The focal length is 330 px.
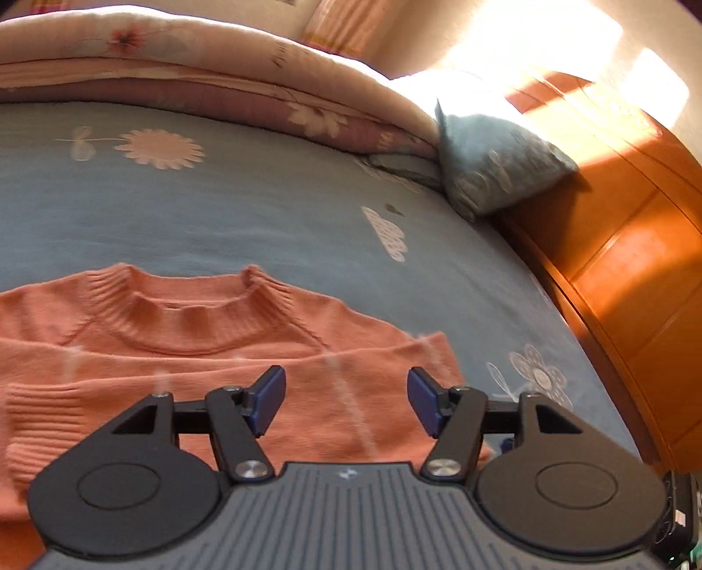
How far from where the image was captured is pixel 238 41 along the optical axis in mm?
471

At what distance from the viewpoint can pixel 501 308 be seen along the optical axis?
0.557 metres

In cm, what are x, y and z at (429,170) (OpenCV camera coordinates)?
(23.2, -35.3, 85.4)

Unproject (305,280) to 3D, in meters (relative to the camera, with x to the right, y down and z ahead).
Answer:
(-0.046, -0.016, 0.356)

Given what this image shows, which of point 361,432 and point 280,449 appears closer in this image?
point 280,449

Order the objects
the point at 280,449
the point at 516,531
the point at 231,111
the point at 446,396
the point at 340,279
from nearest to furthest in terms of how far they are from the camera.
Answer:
the point at 516,531, the point at 446,396, the point at 280,449, the point at 340,279, the point at 231,111

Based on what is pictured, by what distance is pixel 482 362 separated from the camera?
414 mm

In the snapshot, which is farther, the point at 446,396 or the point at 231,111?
the point at 231,111

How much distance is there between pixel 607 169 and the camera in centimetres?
64.1

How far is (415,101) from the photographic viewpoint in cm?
77.2

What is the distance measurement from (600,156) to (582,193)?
15.1 centimetres

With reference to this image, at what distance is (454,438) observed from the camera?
7.1 cm

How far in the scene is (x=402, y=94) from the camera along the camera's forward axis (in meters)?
0.728

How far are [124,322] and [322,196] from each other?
0.381m

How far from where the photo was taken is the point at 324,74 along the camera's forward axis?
0.591 m

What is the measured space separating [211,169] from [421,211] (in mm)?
444

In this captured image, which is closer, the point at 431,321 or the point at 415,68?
the point at 431,321

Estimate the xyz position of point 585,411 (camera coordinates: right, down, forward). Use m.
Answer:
(0.441, 0.215, 0.458)

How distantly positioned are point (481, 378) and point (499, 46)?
1.405 meters

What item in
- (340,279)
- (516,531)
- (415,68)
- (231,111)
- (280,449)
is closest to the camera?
(516,531)

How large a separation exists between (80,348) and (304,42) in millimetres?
2126

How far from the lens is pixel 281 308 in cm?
29.6

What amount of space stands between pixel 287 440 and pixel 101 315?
0.579ft
